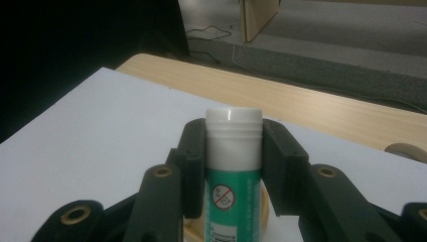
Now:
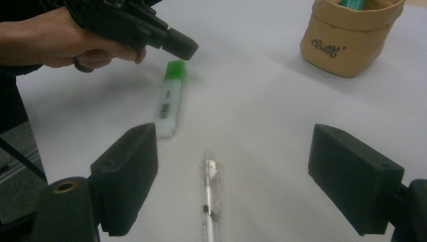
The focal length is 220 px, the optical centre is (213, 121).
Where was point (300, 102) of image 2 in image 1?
out of view
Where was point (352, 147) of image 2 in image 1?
on the gripper
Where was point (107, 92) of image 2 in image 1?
out of view
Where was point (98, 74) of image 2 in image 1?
out of view
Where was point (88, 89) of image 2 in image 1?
out of view
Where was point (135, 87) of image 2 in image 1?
out of view
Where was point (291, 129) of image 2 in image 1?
out of view
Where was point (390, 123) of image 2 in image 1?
out of view
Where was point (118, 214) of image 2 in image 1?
on the gripper
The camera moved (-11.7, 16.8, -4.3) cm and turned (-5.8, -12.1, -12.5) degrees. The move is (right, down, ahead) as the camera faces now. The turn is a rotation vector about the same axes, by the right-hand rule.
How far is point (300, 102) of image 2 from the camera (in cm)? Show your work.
Same point in image 1: out of view, so can't triangulate
Depth by eye ~ 23.8 cm
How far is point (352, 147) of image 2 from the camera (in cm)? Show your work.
Same point in image 1: it moves with the camera, so can't triangulate
Depth by eye ~ 7.7 cm
